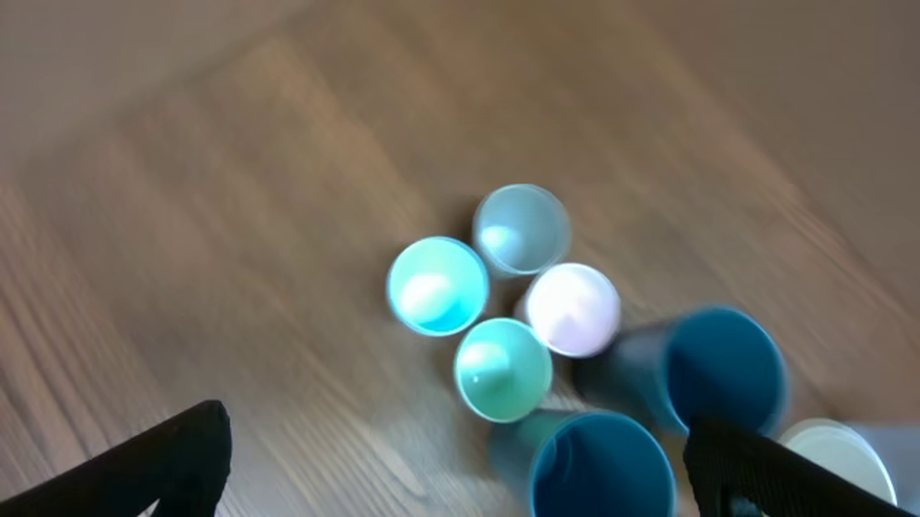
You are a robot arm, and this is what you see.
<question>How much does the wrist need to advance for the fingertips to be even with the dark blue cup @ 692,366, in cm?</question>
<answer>22.6 centimetres</answer>
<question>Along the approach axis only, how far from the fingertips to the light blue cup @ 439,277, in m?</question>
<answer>0.298 metres</answer>
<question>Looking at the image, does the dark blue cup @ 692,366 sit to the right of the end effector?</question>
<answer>Yep</answer>
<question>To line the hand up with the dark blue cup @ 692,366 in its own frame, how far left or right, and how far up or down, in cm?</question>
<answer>Right 18.4 centimetres, down 16.8 centimetres</answer>
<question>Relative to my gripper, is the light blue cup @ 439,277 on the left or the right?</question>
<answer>Left</answer>
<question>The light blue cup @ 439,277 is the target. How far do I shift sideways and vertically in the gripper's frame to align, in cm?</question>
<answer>Left 2.1 centimetres, down 12.6 centimetres</answer>
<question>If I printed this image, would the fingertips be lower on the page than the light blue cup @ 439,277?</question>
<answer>Yep</answer>
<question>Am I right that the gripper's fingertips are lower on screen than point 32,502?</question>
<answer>Nope</answer>
